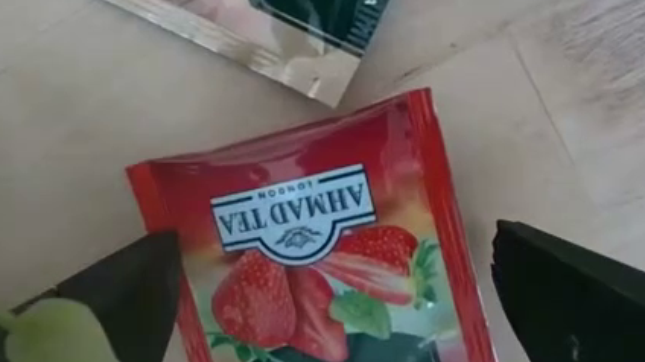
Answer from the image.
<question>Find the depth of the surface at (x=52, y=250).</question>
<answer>roughly 9.2 cm</answer>
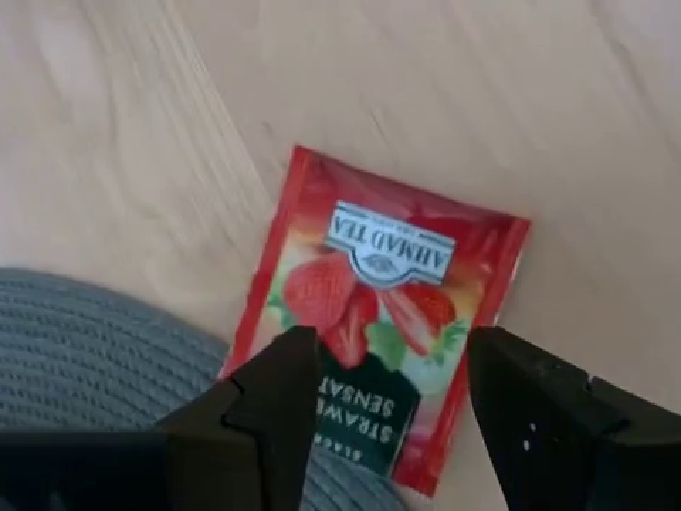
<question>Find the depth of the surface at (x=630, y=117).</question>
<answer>roughly 10.5 cm</answer>
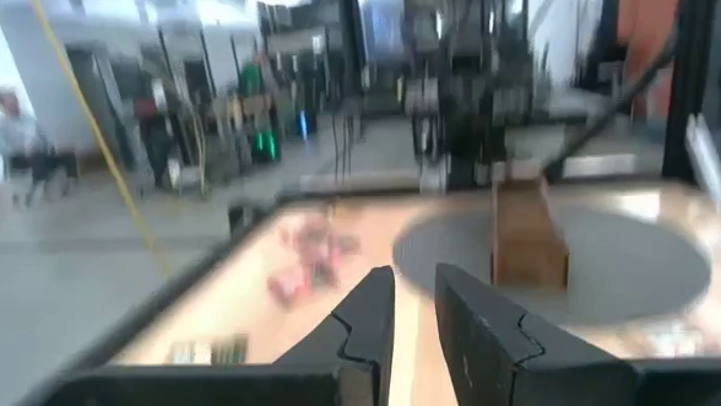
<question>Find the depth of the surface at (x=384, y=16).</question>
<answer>roughly 132.9 cm</answer>
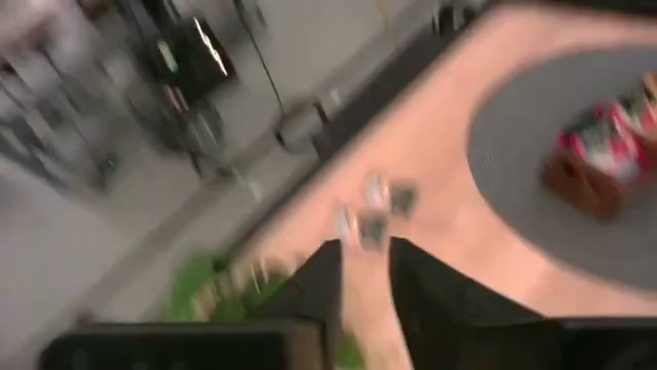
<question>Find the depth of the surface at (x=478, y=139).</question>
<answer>roughly 45.8 cm</answer>
